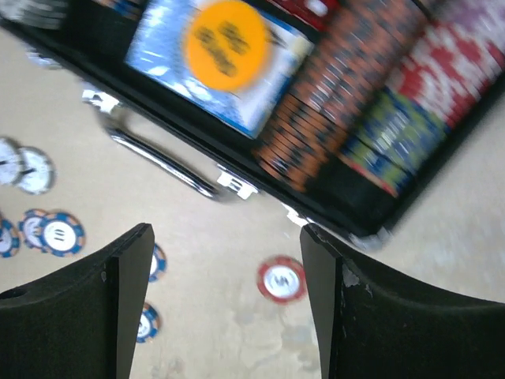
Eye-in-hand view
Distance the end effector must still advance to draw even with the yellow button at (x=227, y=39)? 10.3 cm from the fingertips.
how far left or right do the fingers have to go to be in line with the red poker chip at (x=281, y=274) Approximately 4.1 cm right.
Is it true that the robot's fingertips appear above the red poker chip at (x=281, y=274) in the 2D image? Yes.
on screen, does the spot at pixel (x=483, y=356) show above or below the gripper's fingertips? In the camera image, the spot at pixel (x=483, y=356) is below the gripper's fingertips.
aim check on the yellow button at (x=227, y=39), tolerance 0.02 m No
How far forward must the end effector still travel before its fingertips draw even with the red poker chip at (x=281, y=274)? That'd be 3.5 cm.
